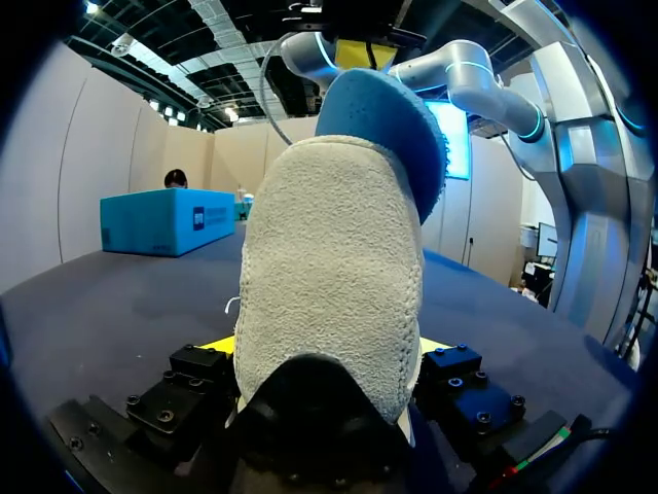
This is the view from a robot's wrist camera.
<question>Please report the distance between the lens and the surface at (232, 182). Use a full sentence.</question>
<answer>Along the camera's viewing axis, the surface at (232, 182) is 2.41m out.</answer>
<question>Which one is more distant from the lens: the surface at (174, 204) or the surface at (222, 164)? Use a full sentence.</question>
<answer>Measured from the camera, the farther of the surface at (174, 204) and the surface at (222, 164) is the surface at (222, 164).</answer>
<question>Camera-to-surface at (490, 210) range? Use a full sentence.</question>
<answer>The estimated depth of the surface at (490, 210) from the camera is 1.99m.</answer>
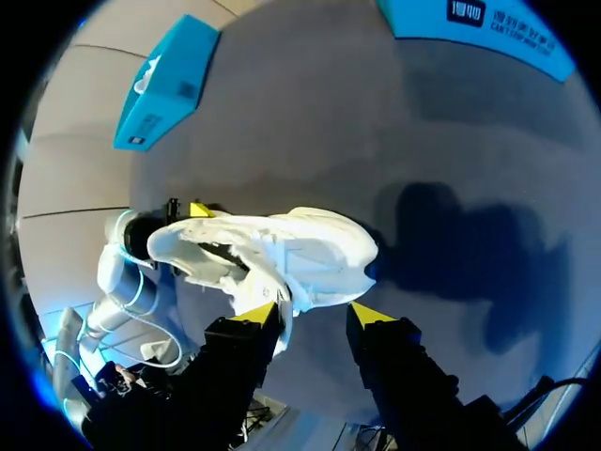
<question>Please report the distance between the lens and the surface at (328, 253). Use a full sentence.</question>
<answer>Along the camera's viewing axis, the surface at (328, 253) is 0.17m out.</answer>
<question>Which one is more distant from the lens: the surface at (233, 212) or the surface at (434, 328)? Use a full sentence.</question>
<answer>Measured from the camera, the farther of the surface at (233, 212) and the surface at (434, 328) is the surface at (233, 212).</answer>
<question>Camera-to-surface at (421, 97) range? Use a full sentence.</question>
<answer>The estimated depth of the surface at (421, 97) from the camera is 0.16m.</answer>
